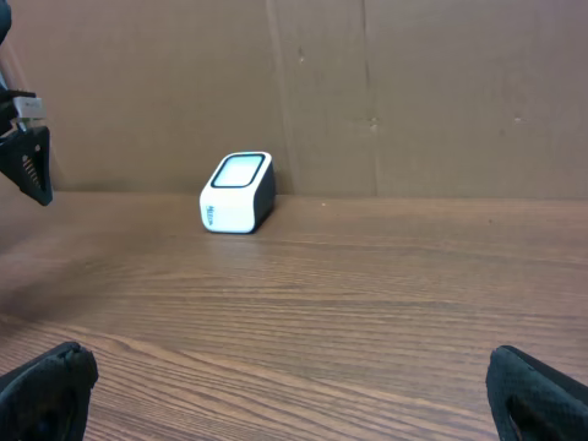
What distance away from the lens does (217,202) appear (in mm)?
580

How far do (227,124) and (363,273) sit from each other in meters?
0.390

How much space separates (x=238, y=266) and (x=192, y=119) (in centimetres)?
34.6

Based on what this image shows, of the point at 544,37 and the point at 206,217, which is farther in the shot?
the point at 206,217

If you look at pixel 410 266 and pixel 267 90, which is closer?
pixel 410 266

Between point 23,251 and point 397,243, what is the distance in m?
0.595

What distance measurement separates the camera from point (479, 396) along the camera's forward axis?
0.289 meters

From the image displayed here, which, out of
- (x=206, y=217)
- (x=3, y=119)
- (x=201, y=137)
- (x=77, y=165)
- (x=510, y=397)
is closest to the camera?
(x=510, y=397)

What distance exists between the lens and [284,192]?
71.6cm

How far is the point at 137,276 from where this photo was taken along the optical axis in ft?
1.719

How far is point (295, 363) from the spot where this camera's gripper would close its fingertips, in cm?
26.6

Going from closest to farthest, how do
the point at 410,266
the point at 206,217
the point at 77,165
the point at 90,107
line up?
the point at 410,266 < the point at 206,217 < the point at 90,107 < the point at 77,165

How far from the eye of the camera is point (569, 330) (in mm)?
331

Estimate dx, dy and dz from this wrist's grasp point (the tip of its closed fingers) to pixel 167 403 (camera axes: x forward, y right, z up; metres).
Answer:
(0.232, -0.105, -0.116)

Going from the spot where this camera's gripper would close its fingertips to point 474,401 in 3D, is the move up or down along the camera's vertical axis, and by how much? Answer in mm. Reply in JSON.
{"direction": "down", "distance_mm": 96}

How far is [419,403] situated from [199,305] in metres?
0.253

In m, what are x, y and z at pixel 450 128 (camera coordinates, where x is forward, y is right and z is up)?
(0.556, 0.220, 0.131)

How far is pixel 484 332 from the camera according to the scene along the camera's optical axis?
0.344 m

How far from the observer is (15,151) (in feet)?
1.203

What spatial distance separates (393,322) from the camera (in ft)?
1.221

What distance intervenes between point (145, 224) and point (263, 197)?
0.731 feet

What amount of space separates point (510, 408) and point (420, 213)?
50.0 cm

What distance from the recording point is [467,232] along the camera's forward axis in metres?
0.500

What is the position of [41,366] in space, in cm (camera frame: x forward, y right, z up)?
(7.5, -4.8, -2.8)

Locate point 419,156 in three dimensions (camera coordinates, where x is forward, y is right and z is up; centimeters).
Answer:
(59.0, 18.8, 9.6)

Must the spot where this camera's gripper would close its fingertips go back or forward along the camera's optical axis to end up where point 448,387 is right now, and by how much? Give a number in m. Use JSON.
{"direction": "forward", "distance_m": 0.204}

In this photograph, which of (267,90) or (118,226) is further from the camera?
(118,226)
